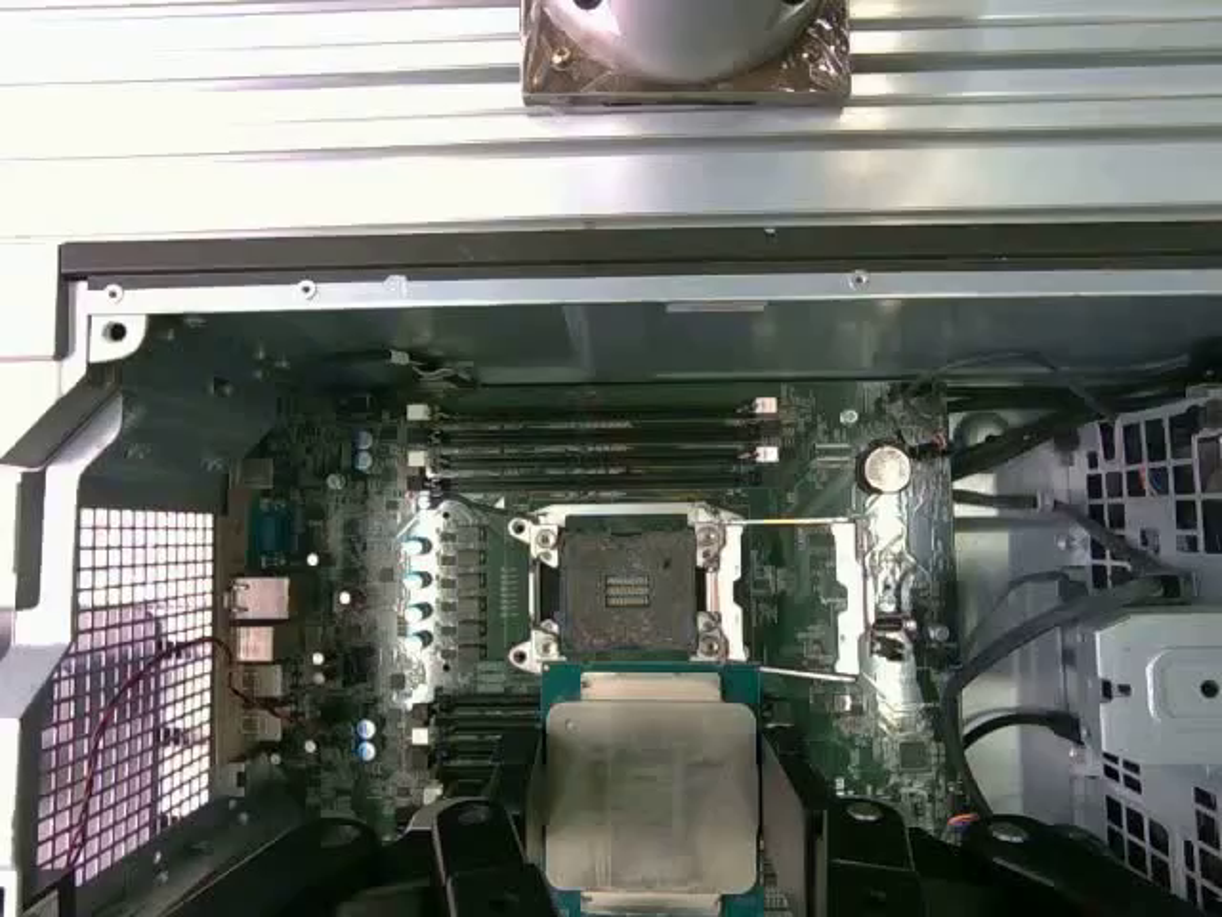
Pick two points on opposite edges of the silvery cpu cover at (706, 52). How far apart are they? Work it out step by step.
Real size ≈ 15.4 cm
Opposite edges: (526, 52), (848, 52)
Apparent size = 848 - 526 = 322 px
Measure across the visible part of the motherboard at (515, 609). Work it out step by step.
Real size ≈ 30.2 cm
Opposite edges: (230, 611), (954, 606)
Apparent size = √((954 - 230)² + (611 - 606)²) = 724 px
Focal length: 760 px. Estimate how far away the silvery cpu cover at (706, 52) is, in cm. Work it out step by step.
Distance from the camera = focal length × real size / apparent size = 760 × 15.4 / 322 = 36.3 cm
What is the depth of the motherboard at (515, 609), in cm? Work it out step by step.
Distance from the camera = focal length × real size / apparent size = 760 × 30.2 / 724 = 31.7 cm
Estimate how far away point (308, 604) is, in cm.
32.5
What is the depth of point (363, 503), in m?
0.335
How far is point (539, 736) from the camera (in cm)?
15.0
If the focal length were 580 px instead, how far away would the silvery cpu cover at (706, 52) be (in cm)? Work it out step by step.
Distance from the camera = focal length × real size / apparent size = 580 × 15.4 / 322 = 27.7 cm
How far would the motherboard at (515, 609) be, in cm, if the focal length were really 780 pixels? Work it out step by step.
Distance from the camera = focal length × real size / apparent size = 780 × 30.2 / 724 = 32.5 cm
